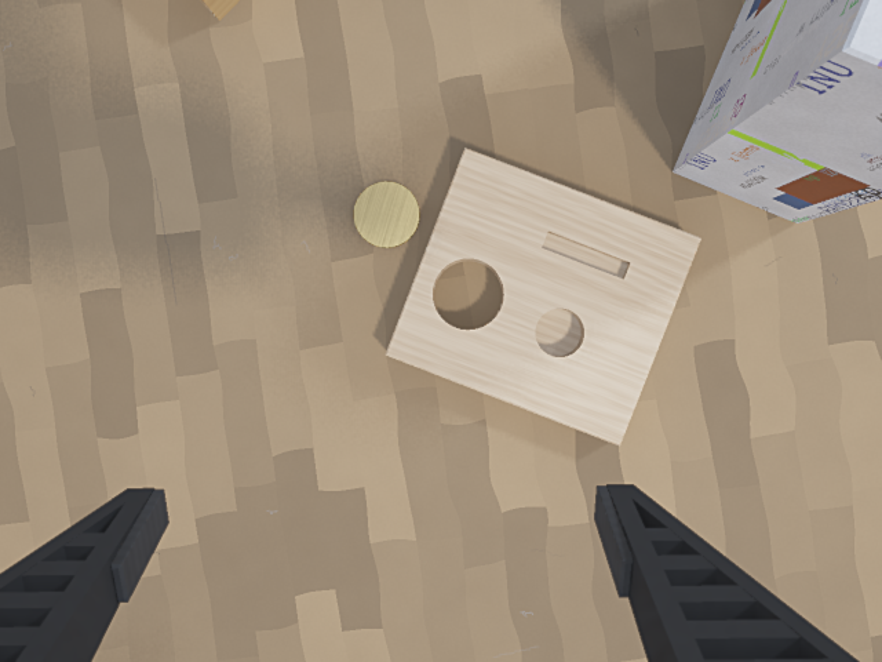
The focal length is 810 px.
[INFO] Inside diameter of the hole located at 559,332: 1.6 cm
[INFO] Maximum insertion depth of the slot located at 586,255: 0.4 cm
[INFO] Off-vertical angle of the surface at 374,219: 90°
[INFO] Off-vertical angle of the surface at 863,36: 89°
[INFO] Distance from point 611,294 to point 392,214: 7.6 cm
